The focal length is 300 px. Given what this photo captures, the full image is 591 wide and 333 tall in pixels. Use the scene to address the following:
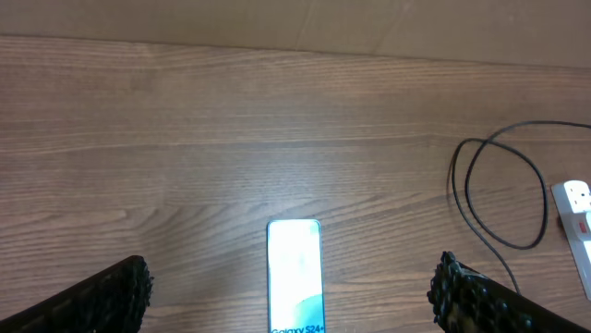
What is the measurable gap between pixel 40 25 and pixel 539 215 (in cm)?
85.3

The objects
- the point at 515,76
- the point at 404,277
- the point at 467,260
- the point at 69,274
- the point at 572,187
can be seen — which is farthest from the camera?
the point at 515,76

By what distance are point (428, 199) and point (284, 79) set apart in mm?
310

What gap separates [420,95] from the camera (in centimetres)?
55.1

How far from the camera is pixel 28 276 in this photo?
35.1 cm

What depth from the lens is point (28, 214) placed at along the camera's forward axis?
36.6 centimetres

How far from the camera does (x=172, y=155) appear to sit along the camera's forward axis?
0.423 metres

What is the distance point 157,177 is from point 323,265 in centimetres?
26.4

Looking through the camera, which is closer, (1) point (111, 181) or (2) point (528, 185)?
(1) point (111, 181)

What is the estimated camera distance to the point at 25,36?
420mm

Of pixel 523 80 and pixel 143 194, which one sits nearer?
pixel 143 194

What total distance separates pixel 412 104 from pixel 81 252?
551 mm

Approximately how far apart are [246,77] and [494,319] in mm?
465

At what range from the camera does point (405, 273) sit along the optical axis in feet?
1.496

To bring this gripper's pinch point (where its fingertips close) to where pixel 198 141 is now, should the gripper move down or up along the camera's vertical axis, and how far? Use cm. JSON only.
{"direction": "up", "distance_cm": 7.0}

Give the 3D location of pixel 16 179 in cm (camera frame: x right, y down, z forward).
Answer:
(-35.1, 1.6, 37.3)

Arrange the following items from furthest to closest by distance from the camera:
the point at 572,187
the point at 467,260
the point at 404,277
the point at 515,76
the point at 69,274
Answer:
the point at 515,76, the point at 572,187, the point at 467,260, the point at 404,277, the point at 69,274

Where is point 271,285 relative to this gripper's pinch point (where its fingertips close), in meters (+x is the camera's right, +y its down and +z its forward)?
(-0.032, 0.125, 0.308)

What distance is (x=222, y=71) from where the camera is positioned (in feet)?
1.555

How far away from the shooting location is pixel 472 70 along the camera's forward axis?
1.959ft

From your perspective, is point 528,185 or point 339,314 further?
point 528,185

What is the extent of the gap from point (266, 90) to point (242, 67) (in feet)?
0.178

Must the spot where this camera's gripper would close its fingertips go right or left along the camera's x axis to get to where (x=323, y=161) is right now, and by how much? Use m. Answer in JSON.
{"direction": "right", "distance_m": 0.044}

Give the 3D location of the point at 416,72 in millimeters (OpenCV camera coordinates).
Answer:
(227, -178, 563)

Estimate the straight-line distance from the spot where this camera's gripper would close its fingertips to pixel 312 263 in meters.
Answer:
0.342

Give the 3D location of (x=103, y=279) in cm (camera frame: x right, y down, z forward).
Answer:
(-4.8, 2.8, 7.4)

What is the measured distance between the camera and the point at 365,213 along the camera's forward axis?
0.467 meters
